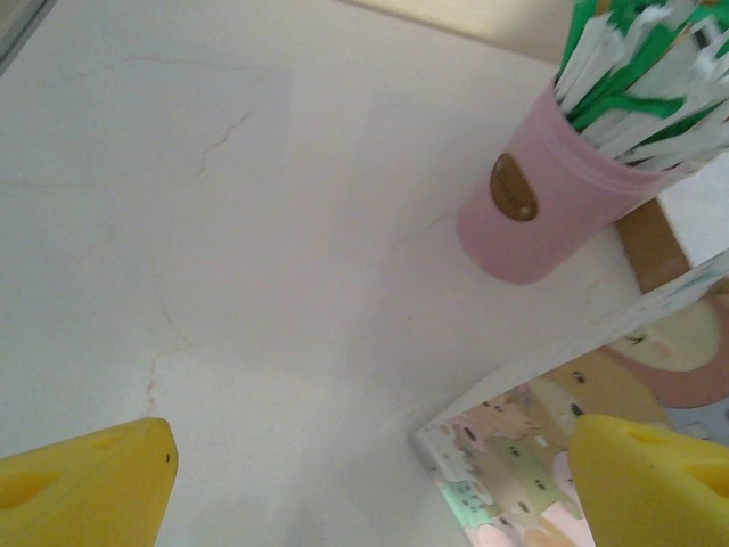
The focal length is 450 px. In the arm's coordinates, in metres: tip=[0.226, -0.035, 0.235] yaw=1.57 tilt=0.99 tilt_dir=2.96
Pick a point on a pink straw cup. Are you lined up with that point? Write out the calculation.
Pink straw cup: pixel (553, 193)
Going straight down, the gripper lands at: (283, 498)
Offset right in the image: about 0.160 m
Offset up in the image: about 0.184 m
Image right, in the arm's axes = (cos(yaw), sin(yaw)) = (cos(1.57), sin(1.57)) = (0.001, 1.000)
Image up, in the arm's axes = (-sin(yaw), cos(yaw)) = (-1.000, 0.001)
Move = offset right * image right + offset up * image up = 0.160 * (0.001, 1.000) + 0.184 * (-1.000, 0.001) = (-0.184, 0.160) m
New position = tip + move = (0.226, -0.035) + (-0.184, 0.160) = (0.042, 0.125) m
Length of the move = sqrt((-0.184)^2 + 0.160^2) = 0.244 m
Lined up (within 0.02 m)? 0.244 >= 0.02, so no
